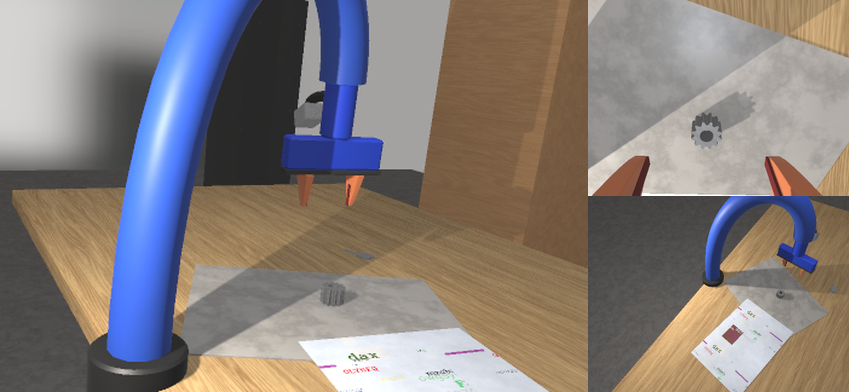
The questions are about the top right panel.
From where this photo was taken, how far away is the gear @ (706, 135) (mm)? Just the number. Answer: 230
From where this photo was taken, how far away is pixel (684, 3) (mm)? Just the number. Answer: 193
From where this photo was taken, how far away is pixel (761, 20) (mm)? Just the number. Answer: 204
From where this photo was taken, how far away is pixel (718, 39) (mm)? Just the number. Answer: 205
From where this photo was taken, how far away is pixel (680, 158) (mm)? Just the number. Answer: 250
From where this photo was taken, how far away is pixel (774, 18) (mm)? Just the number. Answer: 204
